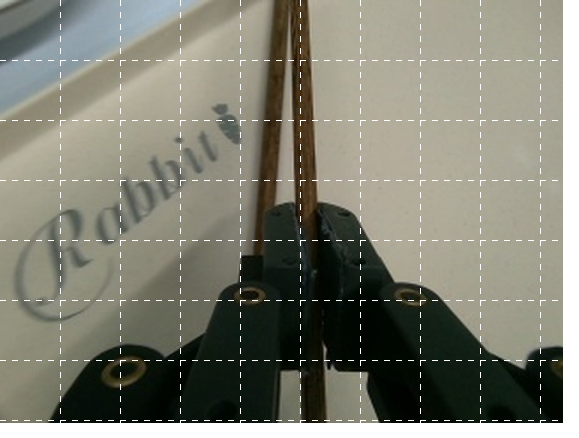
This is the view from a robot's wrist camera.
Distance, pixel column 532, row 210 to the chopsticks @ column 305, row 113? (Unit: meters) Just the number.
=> 0.117
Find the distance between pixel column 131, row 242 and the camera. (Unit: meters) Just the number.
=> 0.130
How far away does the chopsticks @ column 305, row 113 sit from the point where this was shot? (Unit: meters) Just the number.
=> 0.128
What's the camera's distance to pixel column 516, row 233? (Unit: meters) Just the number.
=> 0.164
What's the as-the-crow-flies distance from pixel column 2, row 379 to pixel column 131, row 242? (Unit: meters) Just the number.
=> 0.053
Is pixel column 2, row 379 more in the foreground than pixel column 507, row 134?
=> Yep
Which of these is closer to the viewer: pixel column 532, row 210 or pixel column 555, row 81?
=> pixel column 532, row 210
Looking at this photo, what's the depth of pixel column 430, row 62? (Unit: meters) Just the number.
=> 0.197
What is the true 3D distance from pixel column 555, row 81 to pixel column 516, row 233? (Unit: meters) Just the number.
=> 0.105
